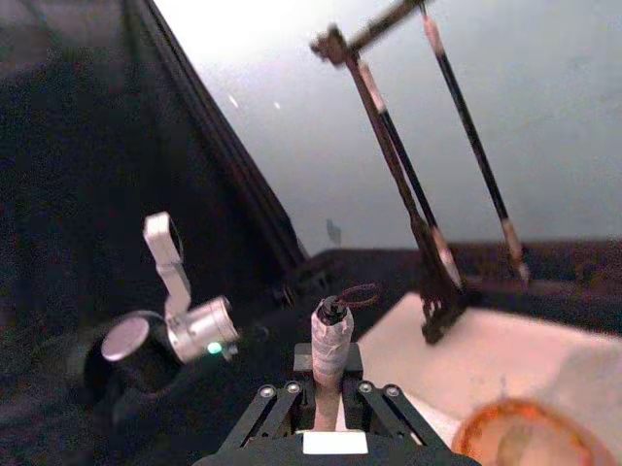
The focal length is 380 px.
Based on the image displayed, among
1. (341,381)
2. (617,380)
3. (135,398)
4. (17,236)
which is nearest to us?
(341,381)

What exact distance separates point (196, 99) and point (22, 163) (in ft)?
1.430

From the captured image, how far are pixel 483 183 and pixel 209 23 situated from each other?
2.322 ft

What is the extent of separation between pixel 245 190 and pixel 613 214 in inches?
32.87

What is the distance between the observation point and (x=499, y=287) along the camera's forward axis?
393 mm

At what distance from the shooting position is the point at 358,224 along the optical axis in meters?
0.850

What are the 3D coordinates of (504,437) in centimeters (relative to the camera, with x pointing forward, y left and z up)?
(28.8, -14.9, -15.5)

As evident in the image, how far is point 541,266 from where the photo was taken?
1.147 feet

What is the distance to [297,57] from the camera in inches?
27.67

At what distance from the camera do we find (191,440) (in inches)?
20.59

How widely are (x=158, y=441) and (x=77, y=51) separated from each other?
887mm

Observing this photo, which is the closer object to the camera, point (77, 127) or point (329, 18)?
point (329, 18)

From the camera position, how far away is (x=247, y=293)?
1.061 m

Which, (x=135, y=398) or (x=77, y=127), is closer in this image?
(x=135, y=398)

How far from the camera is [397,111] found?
23.29 inches

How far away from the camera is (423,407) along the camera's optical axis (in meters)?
0.364

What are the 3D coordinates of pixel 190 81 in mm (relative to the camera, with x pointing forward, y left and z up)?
(1029, 321, 412)

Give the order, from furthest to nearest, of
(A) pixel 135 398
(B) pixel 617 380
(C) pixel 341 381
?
(A) pixel 135 398, (B) pixel 617 380, (C) pixel 341 381

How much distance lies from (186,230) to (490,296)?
2.484 ft

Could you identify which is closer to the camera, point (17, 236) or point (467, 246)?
point (467, 246)

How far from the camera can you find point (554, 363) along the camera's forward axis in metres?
0.344

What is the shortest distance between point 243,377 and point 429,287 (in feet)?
1.094

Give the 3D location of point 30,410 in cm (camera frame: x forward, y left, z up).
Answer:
(42.6, 31.2, -19.9)
